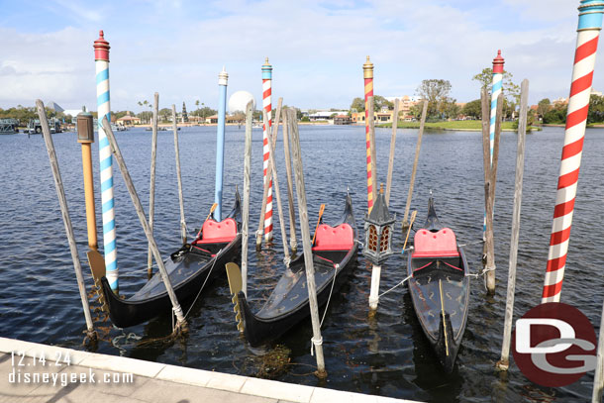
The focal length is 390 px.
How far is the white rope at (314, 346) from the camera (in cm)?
700.8
